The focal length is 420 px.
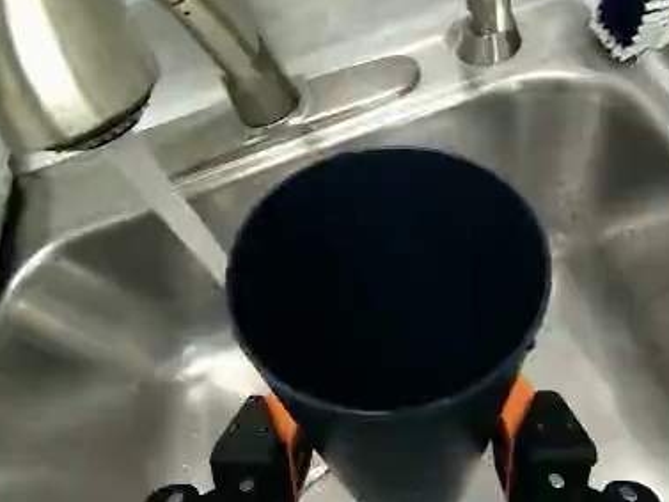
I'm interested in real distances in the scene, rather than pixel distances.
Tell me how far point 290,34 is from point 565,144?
26.8 centimetres

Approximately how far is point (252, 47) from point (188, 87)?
0.145 meters

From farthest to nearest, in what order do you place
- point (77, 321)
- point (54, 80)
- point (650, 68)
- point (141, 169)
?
1. point (77, 321)
2. point (650, 68)
3. point (141, 169)
4. point (54, 80)

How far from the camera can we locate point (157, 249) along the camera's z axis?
1.370ft

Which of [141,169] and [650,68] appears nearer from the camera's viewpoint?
[141,169]

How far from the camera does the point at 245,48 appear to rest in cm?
32.1

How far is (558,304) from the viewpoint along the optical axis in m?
0.405

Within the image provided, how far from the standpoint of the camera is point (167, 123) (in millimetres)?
449

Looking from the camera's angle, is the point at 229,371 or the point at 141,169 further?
the point at 229,371

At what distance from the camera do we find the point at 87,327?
418mm

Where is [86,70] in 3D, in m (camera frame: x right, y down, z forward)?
(-0.066, -0.048, 0.132)

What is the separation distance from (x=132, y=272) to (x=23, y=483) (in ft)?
0.613

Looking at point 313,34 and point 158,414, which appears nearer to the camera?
point 313,34

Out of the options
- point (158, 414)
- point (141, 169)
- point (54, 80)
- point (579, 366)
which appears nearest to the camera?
point (54, 80)

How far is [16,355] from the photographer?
360 mm

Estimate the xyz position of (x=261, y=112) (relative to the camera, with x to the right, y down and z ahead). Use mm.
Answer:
(-55, -108, 362)

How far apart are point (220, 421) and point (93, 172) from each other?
27.6cm

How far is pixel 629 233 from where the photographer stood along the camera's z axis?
1.068ft

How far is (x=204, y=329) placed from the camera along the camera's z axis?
493mm

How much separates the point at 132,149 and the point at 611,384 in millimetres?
408

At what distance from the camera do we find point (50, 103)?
0.130 m

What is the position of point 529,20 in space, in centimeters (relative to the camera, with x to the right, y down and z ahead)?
(17.1, -20.1, 37.0)

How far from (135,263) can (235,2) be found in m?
0.243
